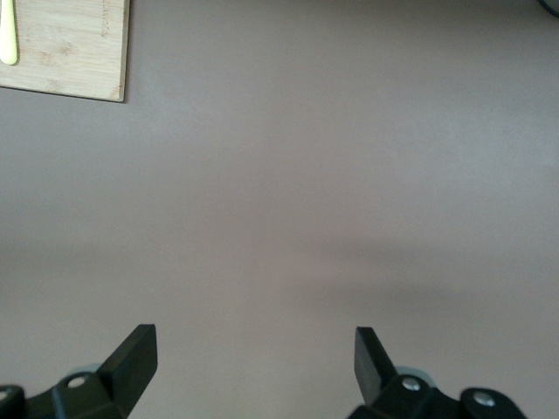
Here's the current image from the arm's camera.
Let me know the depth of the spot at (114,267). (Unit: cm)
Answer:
Roughly 57.0 centimeters.
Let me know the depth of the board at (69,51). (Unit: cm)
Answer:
Roughly 50.2 centimeters.
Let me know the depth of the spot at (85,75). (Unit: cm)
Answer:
Roughly 51.0 centimeters.
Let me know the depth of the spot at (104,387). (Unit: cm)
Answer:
Roughly 11.5 centimeters.
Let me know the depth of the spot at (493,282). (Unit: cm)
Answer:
Roughly 59.3 centimeters.
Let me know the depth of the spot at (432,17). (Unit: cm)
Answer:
Roughly 52.0 centimeters.
